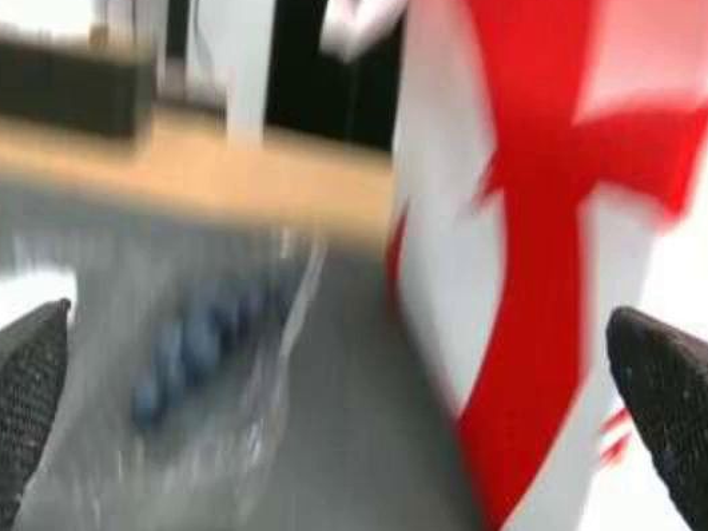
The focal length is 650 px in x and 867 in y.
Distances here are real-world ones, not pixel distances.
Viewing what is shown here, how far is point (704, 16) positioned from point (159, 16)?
4.120ft

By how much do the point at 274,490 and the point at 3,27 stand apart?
0.490 meters

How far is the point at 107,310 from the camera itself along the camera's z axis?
0.382 metres

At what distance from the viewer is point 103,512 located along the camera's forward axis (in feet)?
0.841

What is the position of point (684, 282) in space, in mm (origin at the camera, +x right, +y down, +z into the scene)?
(101, 4, 212)

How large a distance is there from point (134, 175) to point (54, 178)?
7.3 cm

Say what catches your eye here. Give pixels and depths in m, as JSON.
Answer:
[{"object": "container", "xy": [199, 371], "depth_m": 0.338}, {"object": "bag", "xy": [655, 211], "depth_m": 0.209}]

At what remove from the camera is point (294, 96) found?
2.821 m

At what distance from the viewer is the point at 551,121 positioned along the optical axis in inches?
9.67

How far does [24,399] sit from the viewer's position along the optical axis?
0.095 metres

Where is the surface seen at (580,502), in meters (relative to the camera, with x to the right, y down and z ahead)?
(0.078, 0.062, 0.233)

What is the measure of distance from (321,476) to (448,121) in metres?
0.138

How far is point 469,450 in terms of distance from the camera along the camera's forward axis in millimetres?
300

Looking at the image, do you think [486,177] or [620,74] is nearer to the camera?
[620,74]

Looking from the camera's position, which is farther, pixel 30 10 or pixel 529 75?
pixel 30 10

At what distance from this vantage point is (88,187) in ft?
1.771

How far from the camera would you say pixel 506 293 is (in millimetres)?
274

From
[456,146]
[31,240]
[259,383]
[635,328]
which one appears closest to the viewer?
[635,328]
